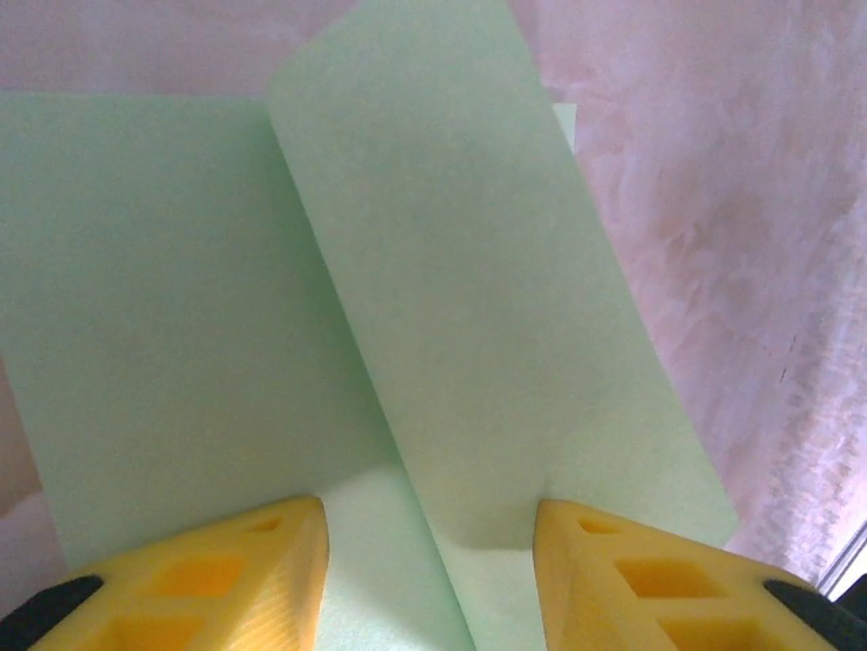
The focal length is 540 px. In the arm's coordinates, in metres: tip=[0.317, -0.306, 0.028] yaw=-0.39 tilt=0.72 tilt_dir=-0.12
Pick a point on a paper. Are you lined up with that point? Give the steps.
Paper: pixel (522, 387)
Spot straight below the gripper: (429, 524)
Error right in the image ~ 0.011 m
Error up in the image ~ 0.027 m
Image right, in the arm's axes = (cos(yaw), sin(yaw)) = (cos(-0.39), sin(-0.39)) = (0.925, -0.380)
Image up, in the arm's axes = (-sin(yaw), cos(yaw)) = (0.380, 0.925)
Move = error right * image right + error up * image up = 0.011 * (0.925, -0.380) + 0.027 * (0.380, 0.925) = (0.020, 0.021) m
Goal = tip + move = (0.317, -0.306) + (0.020, 0.021) = (0.337, -0.285) m
Distance to move = sqrt(0.020**2 + 0.021**2) = 0.029 m
Lined up (within 0.02 m)? 0.029 >= 0.02, so no
